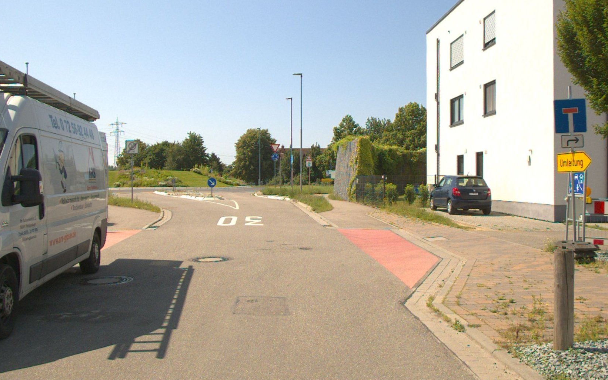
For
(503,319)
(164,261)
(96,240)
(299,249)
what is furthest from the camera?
(299,249)

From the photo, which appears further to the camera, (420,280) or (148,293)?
(420,280)

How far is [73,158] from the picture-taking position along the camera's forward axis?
815 centimetres

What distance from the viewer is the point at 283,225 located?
62.0ft

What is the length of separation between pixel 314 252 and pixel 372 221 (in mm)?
9065

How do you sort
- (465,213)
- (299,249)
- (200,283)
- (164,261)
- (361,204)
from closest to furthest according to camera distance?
(200,283) < (164,261) < (299,249) < (465,213) < (361,204)

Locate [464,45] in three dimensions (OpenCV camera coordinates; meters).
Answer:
(7.92, -6.79, 29.24)

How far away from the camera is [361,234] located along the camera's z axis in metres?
16.4

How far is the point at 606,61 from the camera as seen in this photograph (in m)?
10.9

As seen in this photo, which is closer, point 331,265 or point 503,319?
point 503,319

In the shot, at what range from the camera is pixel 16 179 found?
5871 mm

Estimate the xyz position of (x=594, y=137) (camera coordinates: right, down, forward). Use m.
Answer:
(9.84, -1.68, 20.17)

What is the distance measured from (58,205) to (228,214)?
54.6 feet

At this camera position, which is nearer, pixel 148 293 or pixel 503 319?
pixel 503 319

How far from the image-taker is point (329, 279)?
9057 mm

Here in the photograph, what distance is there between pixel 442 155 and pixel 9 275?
2964cm

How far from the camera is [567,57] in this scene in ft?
39.5

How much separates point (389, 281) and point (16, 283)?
517 centimetres

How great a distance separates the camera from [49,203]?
6.94 m

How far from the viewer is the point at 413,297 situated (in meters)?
7.85

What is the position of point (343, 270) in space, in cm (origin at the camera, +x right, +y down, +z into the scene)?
(64, 126, 982)

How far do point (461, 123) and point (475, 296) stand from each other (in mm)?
23153

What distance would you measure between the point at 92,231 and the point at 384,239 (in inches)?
318
